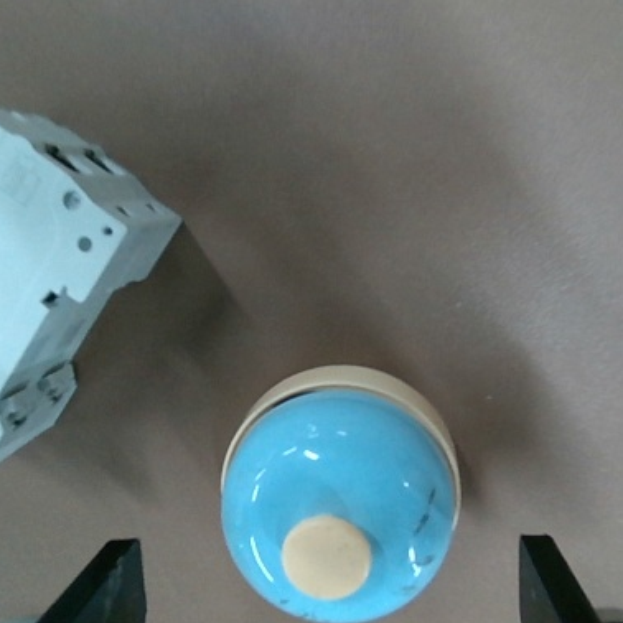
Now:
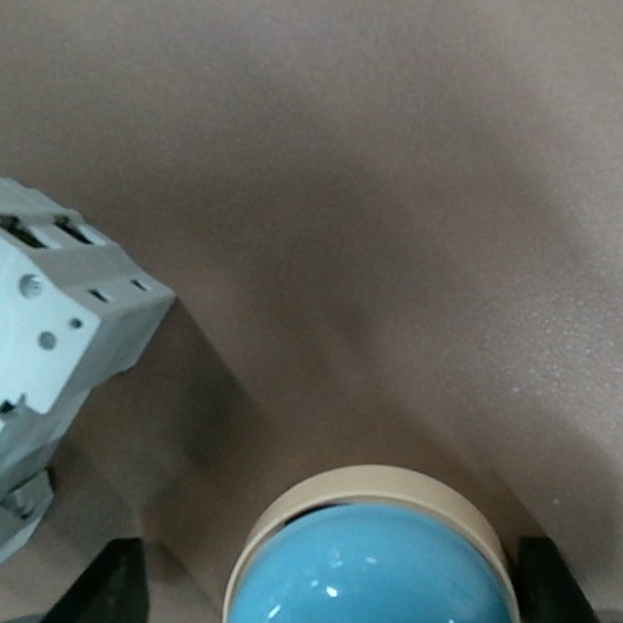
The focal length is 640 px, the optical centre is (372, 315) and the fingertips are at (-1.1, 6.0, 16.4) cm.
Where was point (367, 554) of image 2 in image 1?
[338, 429]
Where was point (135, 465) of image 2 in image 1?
[145, 362]
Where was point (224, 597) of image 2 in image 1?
[222, 467]
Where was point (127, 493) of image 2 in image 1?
[138, 385]
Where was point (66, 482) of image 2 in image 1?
[87, 375]
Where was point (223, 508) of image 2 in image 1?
[218, 398]
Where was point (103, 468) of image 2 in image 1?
[117, 365]
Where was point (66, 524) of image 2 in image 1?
[86, 411]
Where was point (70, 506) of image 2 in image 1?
[89, 396]
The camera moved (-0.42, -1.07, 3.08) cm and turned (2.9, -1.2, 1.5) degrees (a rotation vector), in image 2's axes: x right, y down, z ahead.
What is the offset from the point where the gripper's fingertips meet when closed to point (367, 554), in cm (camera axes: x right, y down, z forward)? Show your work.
Match in image 1: (338, 429)
Lens distortion: small
Without the rotation = (338, 429) rotated by (-2.9, 1.2, -1.5) degrees = (355, 463)
Disparity in y = 463 - 554 = -91 px
Pixels from centre = 463 - 315 = 148 px
Depth = (focal length × move down - pixels from centre × move ahead) / disparity = (640 × (-1.07) - 148 × 3.08) / (-91) = (-684.8 - 455.84) / (-91) = -1140.64 / (-91) = 12.5 cm
Right of the camera = (x - centre x) × depth / focal length = (367 - 372) × 12.5 / 640 = -0.1 cm
Down from the camera = (y - centre y) × depth / focal length = (554 - 315) × 12.5 / 640 = 4.7 cm
Offset = (right, down, depth) - fingertips = (-0.1, 4.7, 12.5) - (-1.1, 6.0, 16.4) = (1.0, -1.3, -3.9) cm
If I closed now, would that point be between the fingertips? maybe
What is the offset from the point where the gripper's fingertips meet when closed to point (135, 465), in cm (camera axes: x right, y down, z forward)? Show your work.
Match in image 1: (145, 362)
Lens distortion: small
Without the rotation = (145, 362) rotated by (-2.9, 1.2, -1.5) degrees = (161, 400)
Disparity in y = 400 - 465 = -65 px
Pixels from centre = 400 - 315 = 85 px
Depth = (focal length × move down - pixels from centre × move ahead) / disparity = (640 × (-1.07) - 85 × 3.08) / (-65) = (-684.8 - 261.8) / (-65) = -946.6 / (-65) = 14.6 cm
Right of the camera = (x - centre x) × depth / focal length = (135 - 372) × 14.6 / 640 = -5.4 cm
Down from the camera = (y - centre y) × depth / focal length = (465 - 315) × 14.6 / 640 = 3.4 cm
Offset = (right, down, depth) - fingertips = (-5.4, 3.4, 14.6) - (-1.1, 6.0, 16.4) = (-4.3, -2.6, -1.8) cm
If I closed now, would that point be between the fingertips? no
